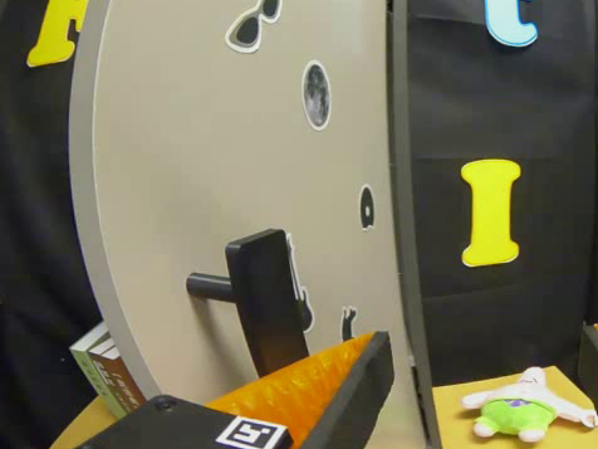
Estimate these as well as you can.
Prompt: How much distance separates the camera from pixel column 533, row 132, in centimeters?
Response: About 86.7 centimeters.

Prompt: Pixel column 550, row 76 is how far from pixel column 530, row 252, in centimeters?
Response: About 55.2 centimeters.

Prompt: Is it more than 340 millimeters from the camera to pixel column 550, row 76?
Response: Yes.

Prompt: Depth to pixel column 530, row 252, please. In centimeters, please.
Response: About 94.1 centimeters.

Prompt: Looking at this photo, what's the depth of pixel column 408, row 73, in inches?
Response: About 33.1 inches.

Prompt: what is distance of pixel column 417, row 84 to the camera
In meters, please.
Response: About 0.847 meters.

